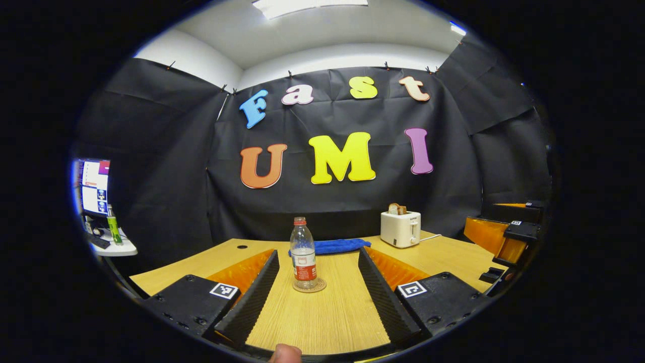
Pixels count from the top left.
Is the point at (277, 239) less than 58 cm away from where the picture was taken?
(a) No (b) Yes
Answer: a
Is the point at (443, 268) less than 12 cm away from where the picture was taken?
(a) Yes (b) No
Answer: b
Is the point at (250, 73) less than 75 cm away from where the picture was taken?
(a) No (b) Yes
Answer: a
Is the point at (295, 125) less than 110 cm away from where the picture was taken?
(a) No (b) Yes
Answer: b
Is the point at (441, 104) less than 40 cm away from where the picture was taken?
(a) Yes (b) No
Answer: b
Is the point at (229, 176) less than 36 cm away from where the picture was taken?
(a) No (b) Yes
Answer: a
